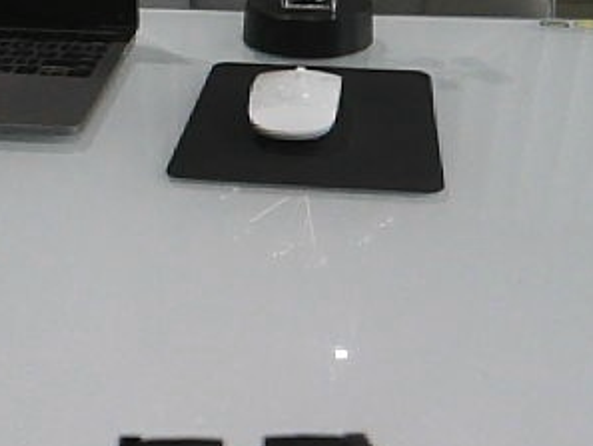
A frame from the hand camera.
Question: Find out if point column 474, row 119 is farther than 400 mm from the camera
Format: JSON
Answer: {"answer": true}

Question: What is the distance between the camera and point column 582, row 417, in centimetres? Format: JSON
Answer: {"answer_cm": 40.1}

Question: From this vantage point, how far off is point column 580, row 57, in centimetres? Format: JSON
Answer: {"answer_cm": 79.4}

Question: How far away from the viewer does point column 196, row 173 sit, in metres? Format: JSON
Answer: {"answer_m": 0.581}

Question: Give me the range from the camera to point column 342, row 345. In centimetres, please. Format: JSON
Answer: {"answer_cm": 43.7}

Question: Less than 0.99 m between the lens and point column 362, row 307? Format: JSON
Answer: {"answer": true}

